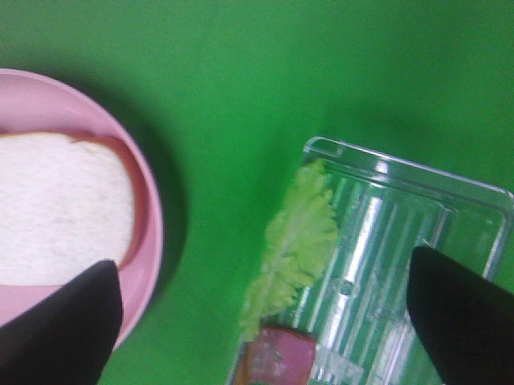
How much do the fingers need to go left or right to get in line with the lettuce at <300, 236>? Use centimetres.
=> Estimate: 3.3 centimetres to the right.
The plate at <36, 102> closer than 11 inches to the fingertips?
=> yes
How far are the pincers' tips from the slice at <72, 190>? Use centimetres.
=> 17.8 centimetres from the fingertips.
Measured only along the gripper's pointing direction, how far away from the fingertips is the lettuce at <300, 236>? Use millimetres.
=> Roughly 140 millimetres.
